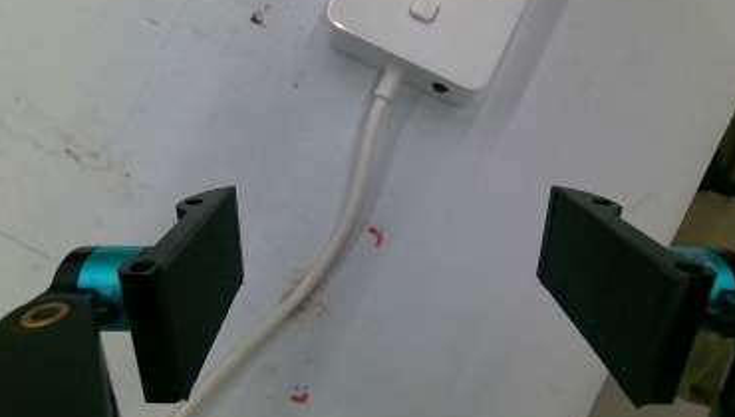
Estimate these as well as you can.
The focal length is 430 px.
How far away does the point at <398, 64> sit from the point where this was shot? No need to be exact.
0.22m
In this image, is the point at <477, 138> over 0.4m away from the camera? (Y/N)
N
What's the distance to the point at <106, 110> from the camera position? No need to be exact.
0.23m
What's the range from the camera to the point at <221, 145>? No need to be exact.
0.23m
